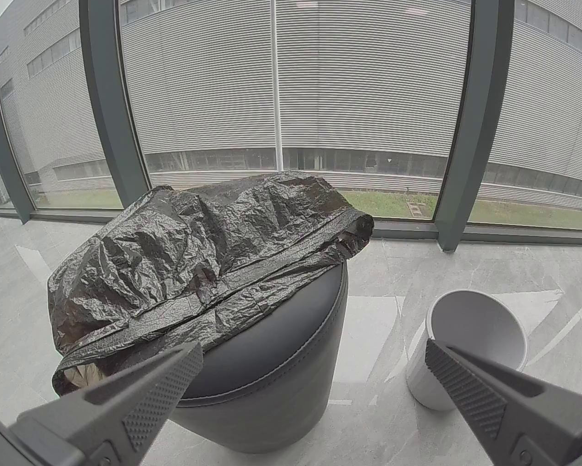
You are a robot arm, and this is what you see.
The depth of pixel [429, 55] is 61.4 centimetres.
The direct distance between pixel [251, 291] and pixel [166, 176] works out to 110.6 centimetres.
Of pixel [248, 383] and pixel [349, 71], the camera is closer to pixel [248, 383].
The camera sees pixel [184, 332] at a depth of 17.0 centimetres.
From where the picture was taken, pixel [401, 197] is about 96.2 centimetres away.
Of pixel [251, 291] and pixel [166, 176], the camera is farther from pixel [166, 176].
